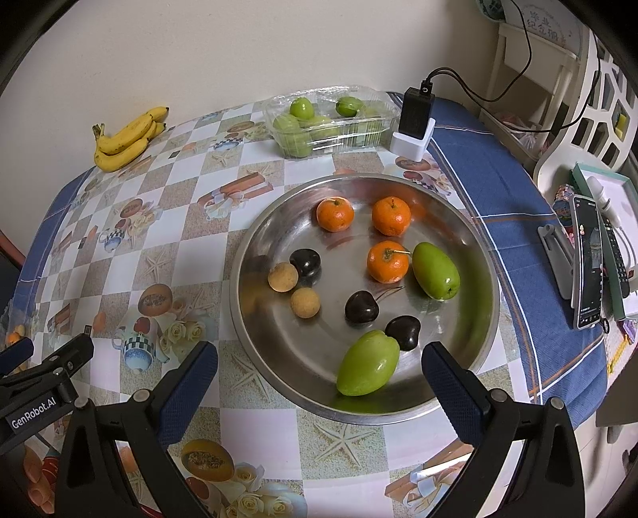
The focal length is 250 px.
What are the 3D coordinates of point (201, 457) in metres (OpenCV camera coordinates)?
(-0.101, 0.158, 0.149)

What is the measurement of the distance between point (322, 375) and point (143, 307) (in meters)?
0.211

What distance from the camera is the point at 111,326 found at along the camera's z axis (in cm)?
21.2

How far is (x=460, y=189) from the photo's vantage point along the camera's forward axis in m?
0.272

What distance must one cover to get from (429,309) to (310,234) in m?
0.138

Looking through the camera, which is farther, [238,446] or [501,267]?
[501,267]

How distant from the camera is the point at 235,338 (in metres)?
0.204

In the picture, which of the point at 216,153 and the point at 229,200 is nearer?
the point at 229,200

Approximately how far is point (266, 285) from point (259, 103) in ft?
1.415

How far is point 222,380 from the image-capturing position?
0.186m

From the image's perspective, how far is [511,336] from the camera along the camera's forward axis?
0.180 m

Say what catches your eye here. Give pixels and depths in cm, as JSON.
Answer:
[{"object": "checked tablecloth", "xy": [191, 222], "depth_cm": 27.4}, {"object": "steel tray", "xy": [255, 238], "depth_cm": 21.7}, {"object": "green mango", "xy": [368, 363], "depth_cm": 15.6}]

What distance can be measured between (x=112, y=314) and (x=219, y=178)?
0.236m

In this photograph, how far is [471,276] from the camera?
200 mm

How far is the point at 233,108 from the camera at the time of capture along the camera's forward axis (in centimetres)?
42.1

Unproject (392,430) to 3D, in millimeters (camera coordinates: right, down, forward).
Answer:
(58, 121, 156)

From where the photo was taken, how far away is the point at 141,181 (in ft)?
1.105

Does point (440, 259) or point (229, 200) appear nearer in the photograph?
point (440, 259)
